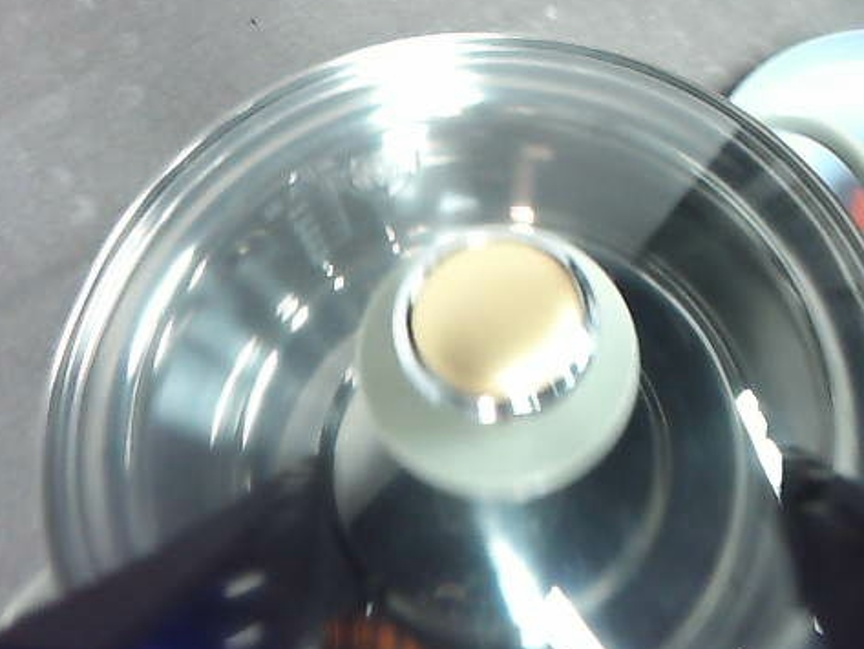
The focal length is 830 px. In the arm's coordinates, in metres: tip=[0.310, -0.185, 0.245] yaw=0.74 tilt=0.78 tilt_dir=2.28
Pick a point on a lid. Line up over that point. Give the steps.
Lid: pixel (519, 280)
Going straight down, the gripper lands at: (544, 574)
Error right in the image ≈ -0.007 m
Error up in the image ≈ 0.053 m
Image right, in the arm's axes = (cos(yaw), sin(yaw)) = (cos(0.74), sin(0.74)) = (0.738, 0.674)
Image up, in the arm's axes = (-sin(yaw), cos(yaw)) = (-0.674, 0.738)
Move = error right × image right + error up × image up = -0.007 × (0.738, 0.674) + 0.053 × (-0.674, 0.738) = (-0.041, 0.034) m
Target = tip + move = (0.310, -0.185) + (-0.041, 0.034) = (0.269, -0.151) m
Length of the move = √((-0.041)² + 0.034²) = 0.053 m
Lined up already (within 0.02 m)? 0.053 ≥ 0.02, so no
